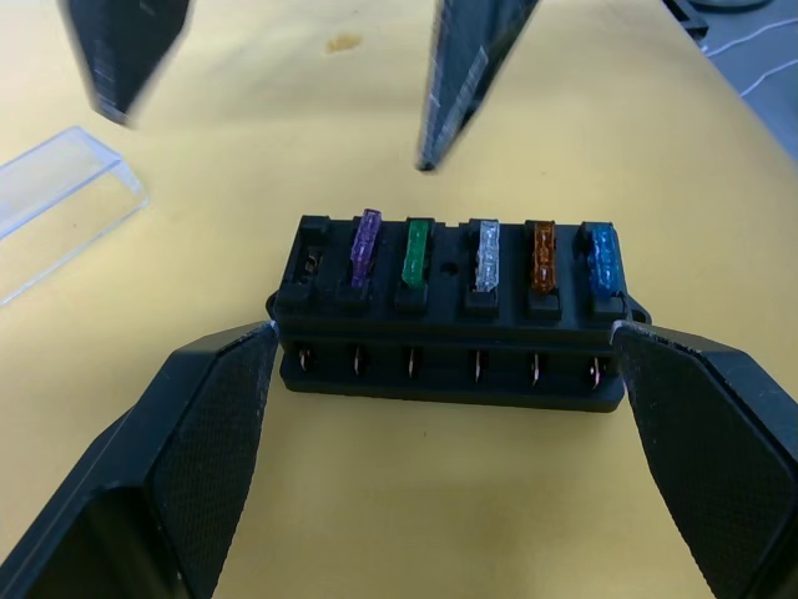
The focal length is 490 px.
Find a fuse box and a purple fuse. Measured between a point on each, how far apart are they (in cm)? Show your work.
Fuse box: at (491, 312), depth ~ 11.9 cm
Purple fuse: at (372, 217), depth ~ 13.5 cm
Offset in the image plane ~ 3.9 cm
Depth offset = 13.5 - 11.9 = 1.6 cm
Straight-line distance = sqrt(offset in the image plane**2 + depth offset**2) = sqrt(3.9**2 + 1.6**2) = 4.2 cm
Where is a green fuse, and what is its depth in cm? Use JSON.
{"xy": [417, 236], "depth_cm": 12.9}
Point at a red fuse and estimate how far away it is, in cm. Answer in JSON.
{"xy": [544, 271], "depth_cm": 12.0}
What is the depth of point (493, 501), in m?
0.119
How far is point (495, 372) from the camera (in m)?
0.132
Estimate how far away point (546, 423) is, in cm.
13.1
